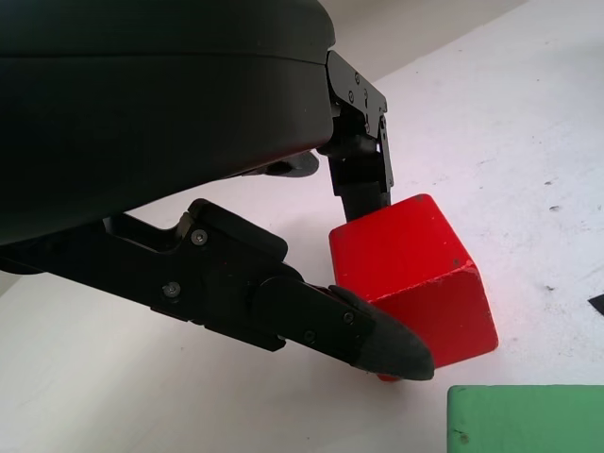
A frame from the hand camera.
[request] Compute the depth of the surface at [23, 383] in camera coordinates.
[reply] roughly 283mm
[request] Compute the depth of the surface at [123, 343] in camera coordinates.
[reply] roughly 260mm
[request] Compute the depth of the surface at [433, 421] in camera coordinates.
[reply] roughly 130mm
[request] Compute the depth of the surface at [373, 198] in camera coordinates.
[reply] roughly 161mm
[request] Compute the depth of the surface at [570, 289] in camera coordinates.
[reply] roughly 146mm
